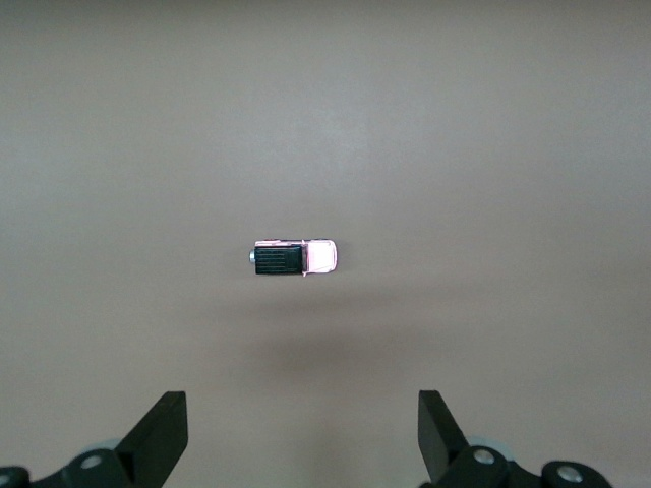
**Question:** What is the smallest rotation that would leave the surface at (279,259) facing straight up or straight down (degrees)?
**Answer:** 2°

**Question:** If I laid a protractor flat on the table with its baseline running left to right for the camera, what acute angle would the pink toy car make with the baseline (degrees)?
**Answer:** 0°

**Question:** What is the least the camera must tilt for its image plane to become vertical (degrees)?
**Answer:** 83°

